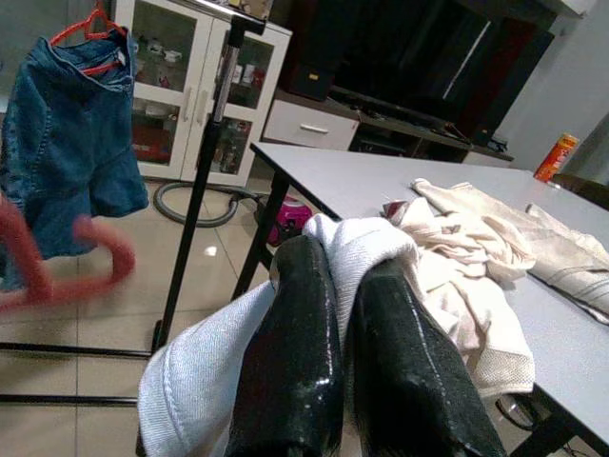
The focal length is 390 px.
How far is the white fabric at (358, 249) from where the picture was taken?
7.9 cm
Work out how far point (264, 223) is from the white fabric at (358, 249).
73.5 cm
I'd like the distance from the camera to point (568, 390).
41.4 cm
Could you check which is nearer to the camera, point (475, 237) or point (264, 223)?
point (475, 237)
